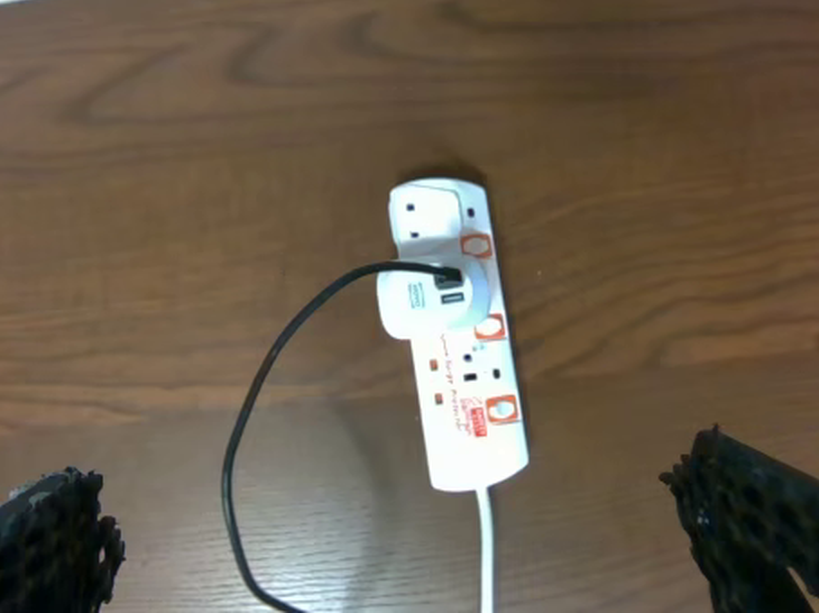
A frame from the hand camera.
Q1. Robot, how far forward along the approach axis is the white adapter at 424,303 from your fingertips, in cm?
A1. 25.2cm.

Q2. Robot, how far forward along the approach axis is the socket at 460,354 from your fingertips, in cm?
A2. 26.0cm.

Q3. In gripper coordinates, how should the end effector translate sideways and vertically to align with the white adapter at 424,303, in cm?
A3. 3.4cm right, then 8.9cm down.

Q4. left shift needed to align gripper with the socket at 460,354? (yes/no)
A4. No.

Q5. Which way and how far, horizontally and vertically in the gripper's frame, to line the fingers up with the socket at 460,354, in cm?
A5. 6.0cm right, then 12.9cm down.

